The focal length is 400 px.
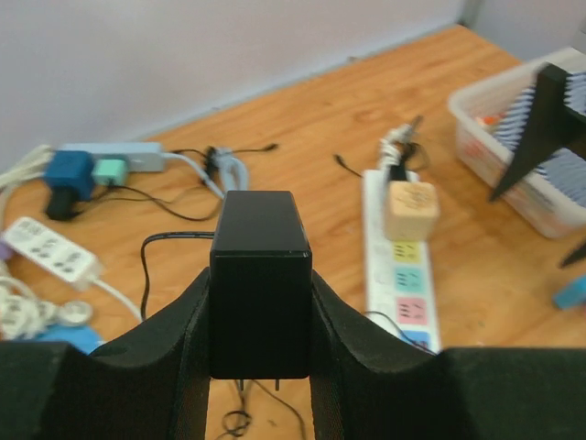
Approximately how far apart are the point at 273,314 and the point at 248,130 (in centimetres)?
63.5

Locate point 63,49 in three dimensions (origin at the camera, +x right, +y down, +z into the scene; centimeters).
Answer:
(-34.5, -25.5, 56.8)

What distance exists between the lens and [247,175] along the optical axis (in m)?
0.632

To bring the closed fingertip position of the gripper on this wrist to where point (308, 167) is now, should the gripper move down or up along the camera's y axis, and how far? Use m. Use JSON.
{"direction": "up", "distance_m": 0.107}

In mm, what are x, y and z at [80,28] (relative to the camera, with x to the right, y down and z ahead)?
(-314, -282, 560)

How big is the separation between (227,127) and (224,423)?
1.620 ft

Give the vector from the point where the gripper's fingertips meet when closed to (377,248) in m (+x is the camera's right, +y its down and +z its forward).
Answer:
(0.122, 0.018, 0.381)

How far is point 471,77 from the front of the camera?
31.19 inches

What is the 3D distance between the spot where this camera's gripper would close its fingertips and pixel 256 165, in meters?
0.530

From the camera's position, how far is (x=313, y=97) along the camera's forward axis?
2.518ft

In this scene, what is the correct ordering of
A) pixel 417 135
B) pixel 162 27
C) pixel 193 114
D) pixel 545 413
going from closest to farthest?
pixel 545 413 < pixel 162 27 < pixel 417 135 < pixel 193 114

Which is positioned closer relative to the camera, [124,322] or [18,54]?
[124,322]

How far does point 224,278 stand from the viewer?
0.364 ft

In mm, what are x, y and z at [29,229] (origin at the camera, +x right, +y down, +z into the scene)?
(-391, 14, 556)

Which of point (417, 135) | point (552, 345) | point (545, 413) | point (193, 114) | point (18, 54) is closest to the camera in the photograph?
point (545, 413)

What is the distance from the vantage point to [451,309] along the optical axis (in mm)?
511

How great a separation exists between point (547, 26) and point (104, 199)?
2.940 ft

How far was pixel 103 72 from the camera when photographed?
24.54 inches

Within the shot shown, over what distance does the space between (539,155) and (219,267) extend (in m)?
0.330

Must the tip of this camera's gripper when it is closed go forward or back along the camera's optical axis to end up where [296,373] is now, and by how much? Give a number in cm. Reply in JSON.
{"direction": "back", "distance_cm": 2.5}

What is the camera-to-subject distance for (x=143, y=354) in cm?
6.8

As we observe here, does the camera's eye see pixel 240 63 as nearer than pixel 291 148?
No

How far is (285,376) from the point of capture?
0.123 metres

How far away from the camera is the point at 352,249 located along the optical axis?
565 mm

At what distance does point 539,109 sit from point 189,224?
456mm

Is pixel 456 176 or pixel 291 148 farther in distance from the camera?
pixel 291 148

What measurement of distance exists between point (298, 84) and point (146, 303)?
51.4cm
